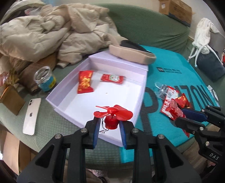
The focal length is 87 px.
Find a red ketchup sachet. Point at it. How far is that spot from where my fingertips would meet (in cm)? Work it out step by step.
Where the fingertips would meet: at (109, 112), depth ≈ 13.1 cm
Red ketchup sachet: at (112, 78), depth ≈ 30.0 cm
Forward = object depth - fingertip depth = 30.0 - 13.1 = 16.9 cm
Right of the fingertips ≈ 1.0 cm
Down from the fingertips ≈ -7.7 cm
Total distance = √(forward² + right² + down²) = √(16.9² + 1.0² + (-7.7)²) = 18.6 cm
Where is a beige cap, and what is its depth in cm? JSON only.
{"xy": [132, 54], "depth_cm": 27.8}
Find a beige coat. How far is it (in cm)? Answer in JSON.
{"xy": [59, 31], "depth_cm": 28.0}
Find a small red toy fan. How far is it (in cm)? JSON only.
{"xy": [112, 114], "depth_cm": 10.7}
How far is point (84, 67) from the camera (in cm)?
30.8
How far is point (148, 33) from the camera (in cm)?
51.3
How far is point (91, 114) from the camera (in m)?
0.222
